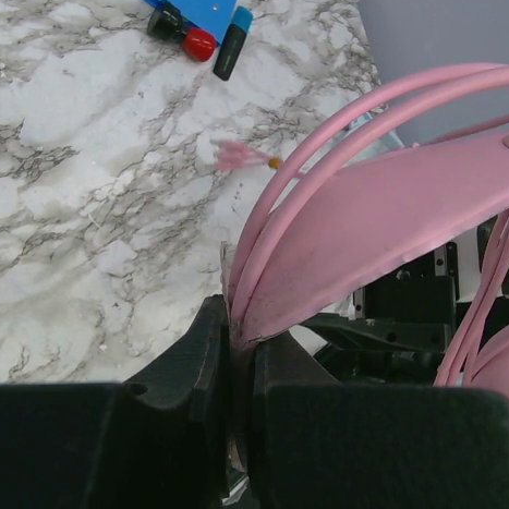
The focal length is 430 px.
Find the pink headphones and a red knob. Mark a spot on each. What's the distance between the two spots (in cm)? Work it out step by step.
Pink headphones: pixel (297, 266), depth ~ 11.0 cm
Red knob: pixel (200, 43), depth ~ 51.4 cm
Gap in the image plane ~ 27.1 cm
Depth gap = 51.4 - 11.0 = 40.4 cm
Distance = sqrt(gap in the image plane**2 + depth gap**2) = sqrt(27.1**2 + 40.4**2) = 48.6 cm
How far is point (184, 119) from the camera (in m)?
0.53
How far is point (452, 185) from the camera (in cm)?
10.5
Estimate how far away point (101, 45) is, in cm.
47.3
